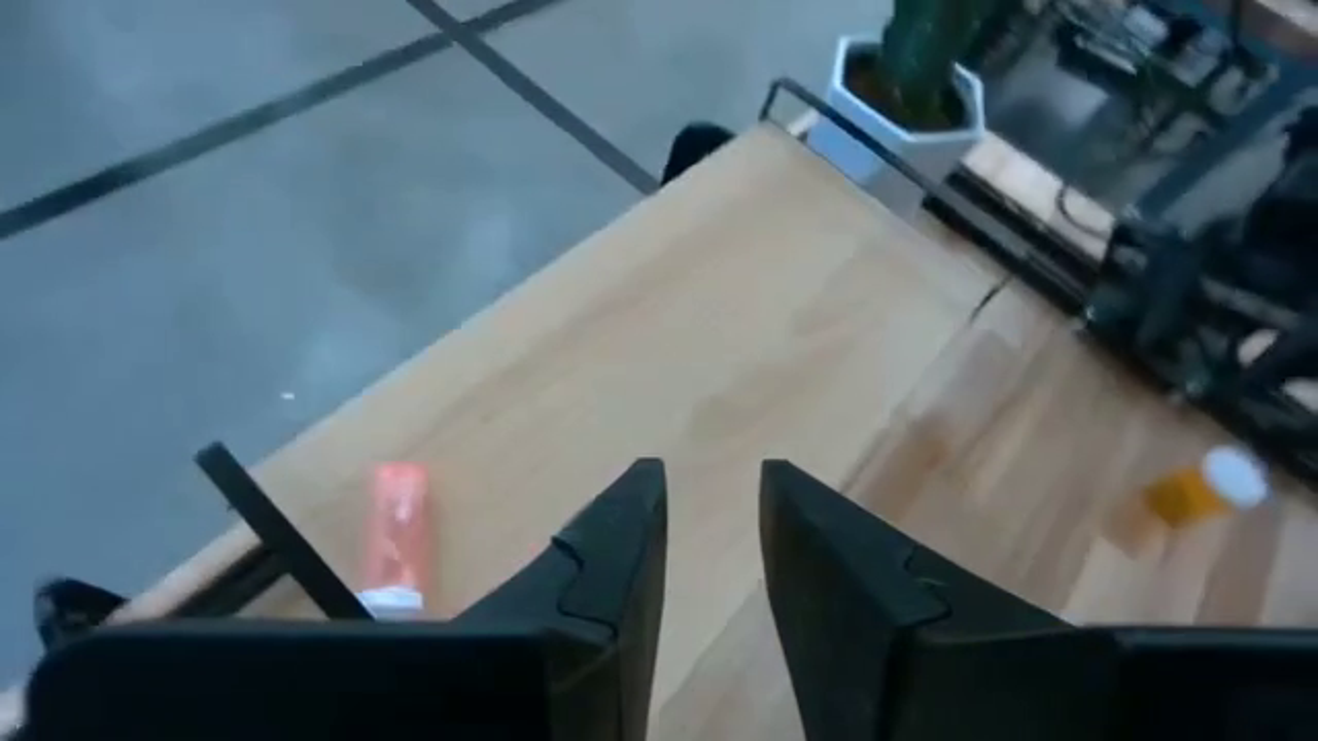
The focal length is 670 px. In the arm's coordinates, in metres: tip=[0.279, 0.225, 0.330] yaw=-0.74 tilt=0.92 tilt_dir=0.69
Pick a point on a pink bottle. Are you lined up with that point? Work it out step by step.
Pink bottle: at (396, 530)
Where the gripper would land if lowered vertically: (603, 674)
Offset right in the picture ≈ -0.093 m
Offset up in the picture ≈ 0.054 m
Picture right, in the arm's axes = (cos(yaw), sin(yaw)) = (cos(-0.74), sin(-0.74)) = (0.738, -0.674)
Picture up, in the arm's axes = (-sin(yaw), cos(yaw)) = (0.674, 0.738)
Move = offset right · picture right + offset up · picture up = -0.093 · (0.738, -0.674) + 0.054 · (0.674, 0.738) = (-0.032, 0.103) m
Goal = tip + move = (0.279, 0.225) + (-0.032, 0.103) = (0.247, 0.328) m
Length of the move = √((-0.032)² + 0.103²) = 0.108 m
Lined up (within 0.02 m)? 0.108 ≥ 0.02, so no
